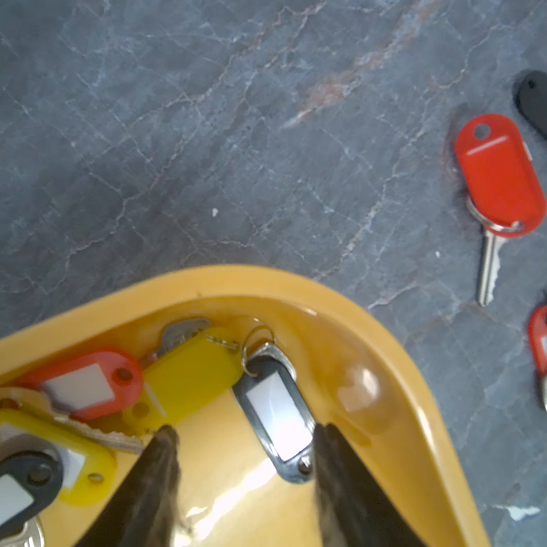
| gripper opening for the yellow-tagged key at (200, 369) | 23 mm |
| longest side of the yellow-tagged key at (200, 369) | 48 mm |
